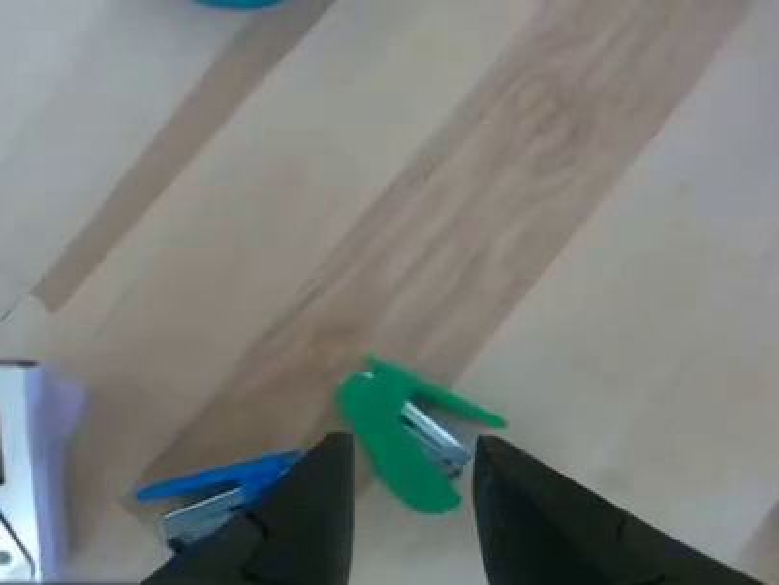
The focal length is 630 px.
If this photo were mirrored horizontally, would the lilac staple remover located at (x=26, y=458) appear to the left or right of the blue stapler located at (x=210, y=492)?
right
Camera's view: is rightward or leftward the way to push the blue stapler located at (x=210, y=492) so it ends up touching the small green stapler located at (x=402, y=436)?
rightward
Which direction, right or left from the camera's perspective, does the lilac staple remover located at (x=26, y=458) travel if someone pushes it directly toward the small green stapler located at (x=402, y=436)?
right
